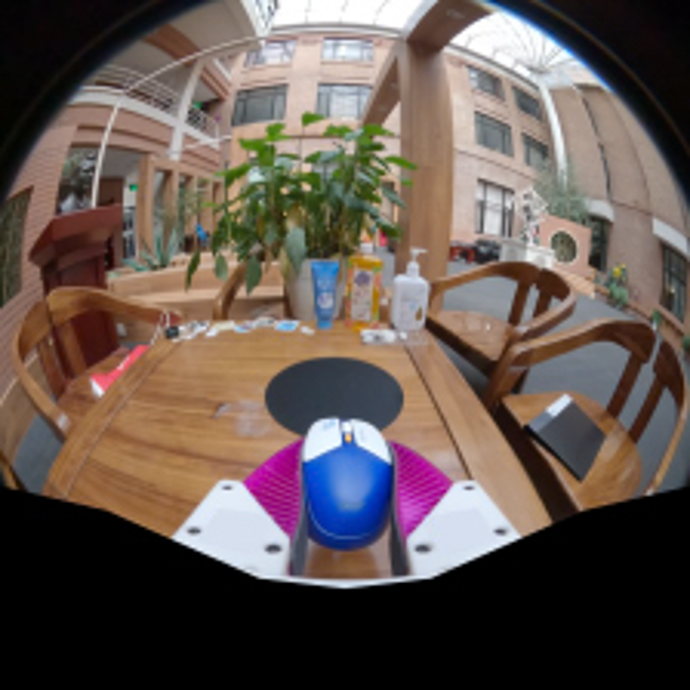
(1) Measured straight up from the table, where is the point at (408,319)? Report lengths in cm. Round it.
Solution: 3
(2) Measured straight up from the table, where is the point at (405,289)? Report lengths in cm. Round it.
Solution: 10
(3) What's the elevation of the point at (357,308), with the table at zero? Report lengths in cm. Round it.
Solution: 5
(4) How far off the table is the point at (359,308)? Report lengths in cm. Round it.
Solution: 5
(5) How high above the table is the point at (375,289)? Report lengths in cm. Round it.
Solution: 10
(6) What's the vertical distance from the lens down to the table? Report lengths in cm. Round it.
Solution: 25
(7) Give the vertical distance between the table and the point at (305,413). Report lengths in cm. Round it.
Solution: 0
